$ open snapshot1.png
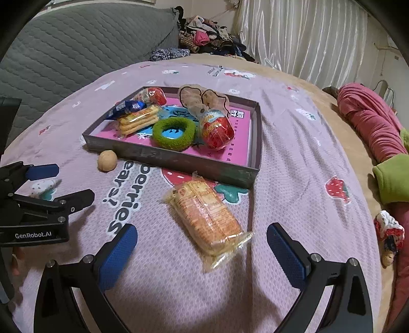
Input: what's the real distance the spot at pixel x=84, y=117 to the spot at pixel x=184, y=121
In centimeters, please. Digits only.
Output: 28.4
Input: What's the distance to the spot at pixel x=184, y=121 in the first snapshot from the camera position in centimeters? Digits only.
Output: 26.2
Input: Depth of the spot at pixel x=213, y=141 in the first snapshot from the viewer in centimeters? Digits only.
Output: 21.4
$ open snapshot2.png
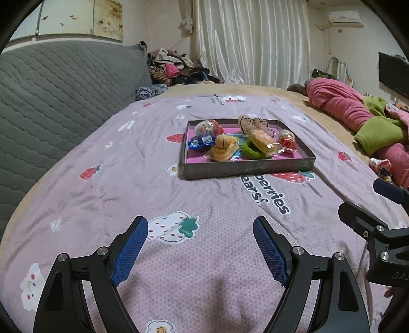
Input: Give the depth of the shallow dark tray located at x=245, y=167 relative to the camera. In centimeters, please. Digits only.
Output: 30.5
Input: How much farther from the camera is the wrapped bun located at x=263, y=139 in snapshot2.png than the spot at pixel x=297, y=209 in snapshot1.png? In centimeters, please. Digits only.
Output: 15.0
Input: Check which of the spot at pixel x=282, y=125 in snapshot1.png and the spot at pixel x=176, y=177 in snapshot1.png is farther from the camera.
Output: spot at pixel x=282, y=125 in snapshot1.png
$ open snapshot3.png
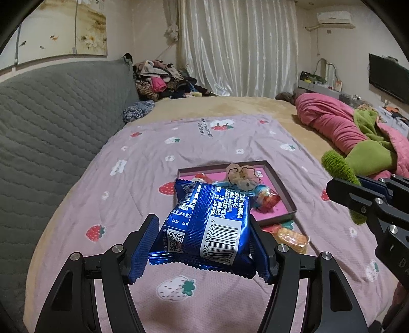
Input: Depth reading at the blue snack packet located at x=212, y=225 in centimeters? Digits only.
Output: 9.5
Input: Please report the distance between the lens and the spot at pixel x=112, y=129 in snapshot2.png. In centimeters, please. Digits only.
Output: 52.5
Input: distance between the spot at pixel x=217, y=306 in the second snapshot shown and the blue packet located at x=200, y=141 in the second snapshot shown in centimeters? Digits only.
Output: 32.4
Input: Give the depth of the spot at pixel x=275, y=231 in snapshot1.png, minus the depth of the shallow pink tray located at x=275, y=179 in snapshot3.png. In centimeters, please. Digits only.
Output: -37.3
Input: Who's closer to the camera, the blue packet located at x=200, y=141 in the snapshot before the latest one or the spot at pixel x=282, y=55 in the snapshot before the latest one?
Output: blue packet located at x=200, y=141 in the snapshot before the latest one
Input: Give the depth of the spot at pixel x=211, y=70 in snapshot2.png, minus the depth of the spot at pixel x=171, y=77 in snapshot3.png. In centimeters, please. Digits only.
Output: 46.4
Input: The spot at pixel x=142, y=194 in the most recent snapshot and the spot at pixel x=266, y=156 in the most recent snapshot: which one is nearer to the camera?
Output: spot at pixel x=142, y=194 in the most recent snapshot
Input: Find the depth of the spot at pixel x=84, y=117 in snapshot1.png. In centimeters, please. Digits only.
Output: 29.9
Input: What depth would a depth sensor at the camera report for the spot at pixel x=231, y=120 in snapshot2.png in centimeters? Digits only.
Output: 47.4
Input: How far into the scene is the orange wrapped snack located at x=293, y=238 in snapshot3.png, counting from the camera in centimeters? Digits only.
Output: 29.0
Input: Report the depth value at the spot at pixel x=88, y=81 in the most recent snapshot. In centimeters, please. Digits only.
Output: 66.2
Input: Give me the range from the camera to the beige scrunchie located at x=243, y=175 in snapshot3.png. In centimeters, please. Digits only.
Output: 46.0
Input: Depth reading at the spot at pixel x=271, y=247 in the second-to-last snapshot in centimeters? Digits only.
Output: 8.3
